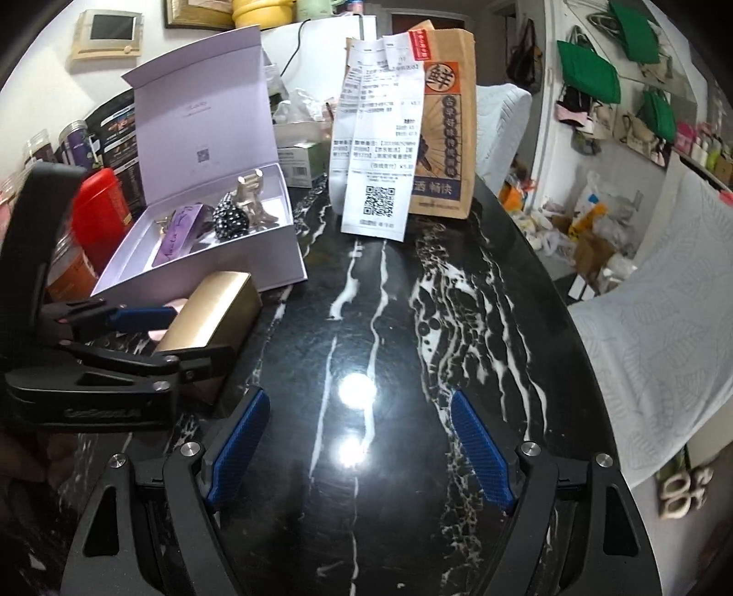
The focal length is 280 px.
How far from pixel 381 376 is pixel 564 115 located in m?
1.92

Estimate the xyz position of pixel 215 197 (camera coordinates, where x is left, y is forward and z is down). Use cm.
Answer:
(22.2, 36.2, -17.6)

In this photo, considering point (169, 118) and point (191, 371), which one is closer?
point (191, 371)

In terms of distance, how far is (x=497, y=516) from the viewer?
0.11m

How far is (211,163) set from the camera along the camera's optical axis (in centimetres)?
33.4

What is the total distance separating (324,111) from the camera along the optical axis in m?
0.44

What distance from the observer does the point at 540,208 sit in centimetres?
165.6

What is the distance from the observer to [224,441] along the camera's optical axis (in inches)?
3.02

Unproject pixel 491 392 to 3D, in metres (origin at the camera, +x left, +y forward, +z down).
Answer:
(-0.088, 0.171, 0.053)

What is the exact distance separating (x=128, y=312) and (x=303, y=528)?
18.3 centimetres

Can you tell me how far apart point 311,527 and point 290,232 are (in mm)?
213

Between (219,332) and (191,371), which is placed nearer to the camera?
(191,371)

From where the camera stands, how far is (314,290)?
248 mm

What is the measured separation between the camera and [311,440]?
0.16 meters

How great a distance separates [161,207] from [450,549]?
0.51 metres

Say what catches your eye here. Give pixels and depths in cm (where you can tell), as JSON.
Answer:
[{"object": "gold box", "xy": [206, 316], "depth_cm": 18.0}, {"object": "covered chair", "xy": [664, 330]}, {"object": "brown paper bag", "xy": [439, 128], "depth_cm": 24.9}]

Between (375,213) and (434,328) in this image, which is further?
(375,213)

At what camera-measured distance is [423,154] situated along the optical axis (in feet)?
0.92
